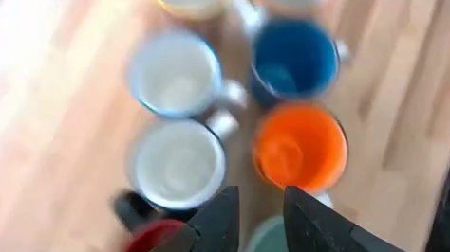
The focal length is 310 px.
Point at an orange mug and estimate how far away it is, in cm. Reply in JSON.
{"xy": [299, 149], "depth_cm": 28.5}
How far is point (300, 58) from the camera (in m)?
0.32
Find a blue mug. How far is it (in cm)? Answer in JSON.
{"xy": [295, 50], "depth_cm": 31.6}
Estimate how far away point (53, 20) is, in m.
0.44
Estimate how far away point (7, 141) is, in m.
0.41
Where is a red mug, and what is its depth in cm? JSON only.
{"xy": [158, 232], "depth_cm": 26.5}
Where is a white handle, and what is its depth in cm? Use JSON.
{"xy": [221, 123], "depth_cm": 28.7}
